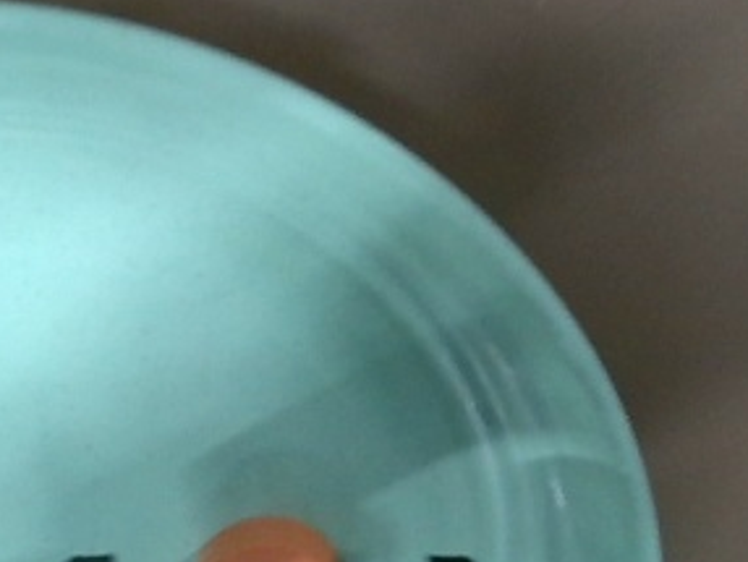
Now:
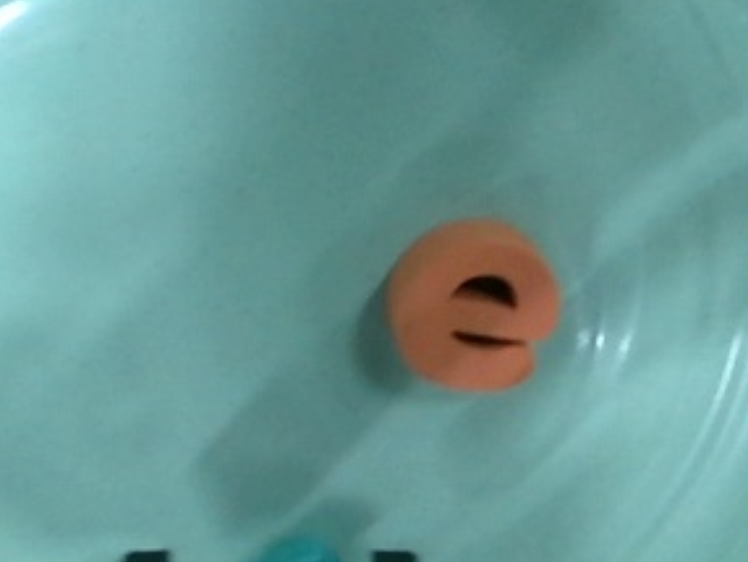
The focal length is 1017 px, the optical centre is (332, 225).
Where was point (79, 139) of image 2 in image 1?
out of view
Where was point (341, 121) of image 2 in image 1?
[186, 416]
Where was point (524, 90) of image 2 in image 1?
[348, 430]
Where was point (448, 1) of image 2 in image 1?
[296, 345]
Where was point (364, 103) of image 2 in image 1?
[210, 406]
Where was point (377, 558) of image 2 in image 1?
on the gripper
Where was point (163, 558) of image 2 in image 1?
on the gripper
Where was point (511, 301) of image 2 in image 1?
out of view
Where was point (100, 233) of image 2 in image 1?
out of view
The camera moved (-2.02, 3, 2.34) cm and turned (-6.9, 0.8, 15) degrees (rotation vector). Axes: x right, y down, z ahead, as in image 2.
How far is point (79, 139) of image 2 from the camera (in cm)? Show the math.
Match in image 1: out of view, so can't triangulate
Estimated depth: about 13.3 cm
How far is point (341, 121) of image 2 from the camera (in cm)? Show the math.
Match in image 1: (186, 416)
Lens distortion: small
Without the rotation = (186, 416) rotated by (6.9, -0.8, -15) degrees = (212, 325)
Shift in y = 325 - 121 = 204 px
Pixels from centre = 325 - 225 = 100 px
Depth = (focal length * move down - pixels from centre * move ahead) / shift = (1017 * 3 - 100 * 2.34) / 204 = (3051 - 234) / 204 = 2817 / 204 = 13.8 cm
